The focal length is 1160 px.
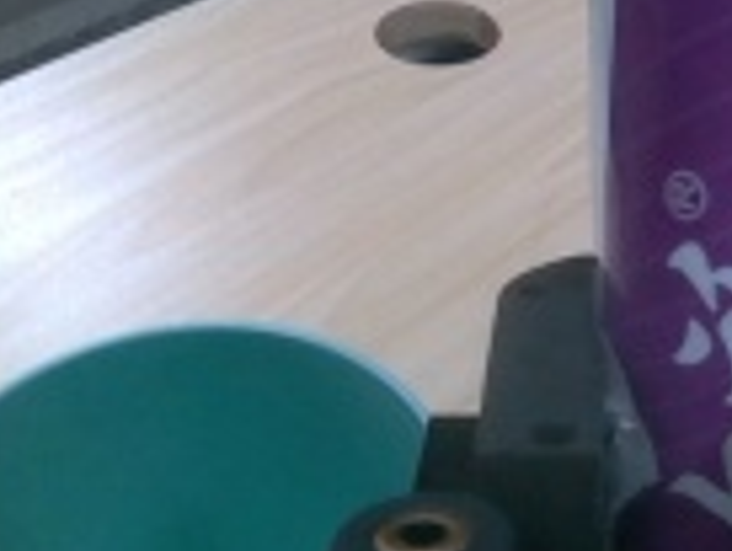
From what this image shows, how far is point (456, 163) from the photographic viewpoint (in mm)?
402

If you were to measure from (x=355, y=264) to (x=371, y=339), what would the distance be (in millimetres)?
32

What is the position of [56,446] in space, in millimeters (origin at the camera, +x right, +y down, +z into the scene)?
(-50, 29, 206)

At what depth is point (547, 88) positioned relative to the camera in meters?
0.43

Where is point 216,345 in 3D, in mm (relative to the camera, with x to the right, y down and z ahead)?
(-25, 12, 211)

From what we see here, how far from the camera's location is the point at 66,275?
369 millimetres

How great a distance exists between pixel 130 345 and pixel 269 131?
223 millimetres

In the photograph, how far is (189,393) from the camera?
215mm

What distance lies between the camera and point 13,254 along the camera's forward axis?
37.9cm

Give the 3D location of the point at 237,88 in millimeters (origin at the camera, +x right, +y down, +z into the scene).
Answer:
(-44, -68, 438)

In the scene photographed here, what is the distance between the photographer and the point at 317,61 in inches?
17.75

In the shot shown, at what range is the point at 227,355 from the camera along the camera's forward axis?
0.696 ft

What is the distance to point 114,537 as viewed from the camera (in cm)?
22.2

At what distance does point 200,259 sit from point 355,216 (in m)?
0.05

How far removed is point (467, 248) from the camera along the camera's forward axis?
369mm

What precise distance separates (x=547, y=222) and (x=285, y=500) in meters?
0.17
